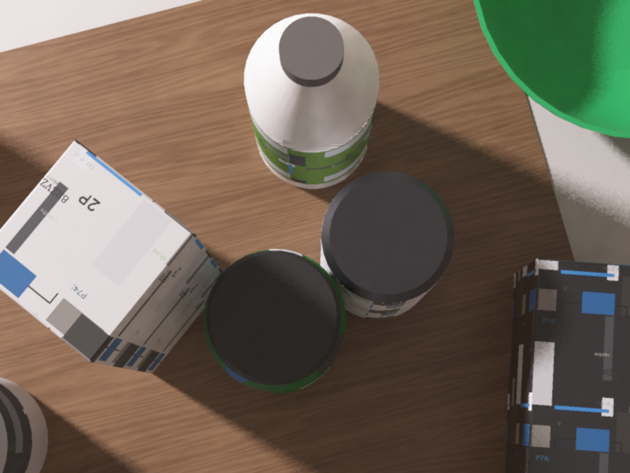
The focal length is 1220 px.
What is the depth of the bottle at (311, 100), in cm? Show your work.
Physical span ≈ 6.5 cm
Edge pixels: (245, 88), (373, 113)
Apparent span = √((373 − 245)² + (113 − 88)²) = 130 px
Depth = focal length × physical span / apparent span = 1220 × 6.5 / 130 = 61.0 cm
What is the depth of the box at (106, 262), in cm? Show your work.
Physical span ≈ 7.0 cm
Edge pixels: (52, 330), (155, 203)
Apparent span = √((155 − 52)² + (330 − 203)²) = 164 px
Depth = focal length × physical span / apparent span = 1220 × 7.0 / 164 = 52.1 cm
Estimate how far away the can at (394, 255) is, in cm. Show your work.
Physical span ≈ 6.7 cm
Edge pixels: (353, 180), (419, 300)
Apparent span = √((419 − 353)² + (300 − 180)²) = 137 px
Depth = focal length × physical span / apparent span = 1220 × 6.7 / 137 = 59.7 cm
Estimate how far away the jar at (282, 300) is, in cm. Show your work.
Physical span ≈ 6.9 cm
Edge pixels: (248, 386), (301, 254)
Apparent span = √((301 − 248)² + (386 − 254)²) = 142 px
Depth = focal length × physical span / apparent span = 1220 × 6.9 / 142 = 59.3 cm
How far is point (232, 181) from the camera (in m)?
0.727
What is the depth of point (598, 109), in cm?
71.0
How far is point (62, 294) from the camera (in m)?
0.522
